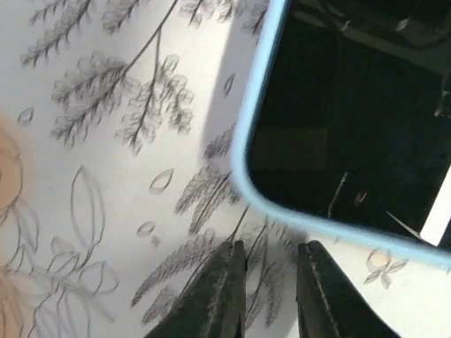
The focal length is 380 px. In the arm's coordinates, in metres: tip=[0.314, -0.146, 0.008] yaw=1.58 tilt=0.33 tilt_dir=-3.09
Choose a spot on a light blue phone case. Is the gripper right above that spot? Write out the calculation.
Light blue phone case: pixel (304, 222)
Going straight down, the gripper lands at: (270, 259)
Offset right in the picture ~ 0.008 m
Offset up in the picture ~ 0.012 m
Picture right, in the arm's axes = (cos(yaw), sin(yaw)) = (cos(1.58), sin(1.58)) = (-0.009, 1.000)
Picture up, in the arm's axes = (-sin(yaw), cos(yaw)) = (-1.000, -0.009)
Move = offset right * picture right + offset up * picture up = 0.008 * (-0.009, 1.000) + 0.012 * (-1.000, -0.009) = (-0.012, 0.008) m
Target = tip + move = (0.314, -0.146) + (-0.012, 0.008) = (0.302, -0.138) m
Distance to move = sqrt((-0.012)**2 + 0.008**2) = 0.014 m
Lined up (within 0.02 m)? 0.014 < 0.02, so yes
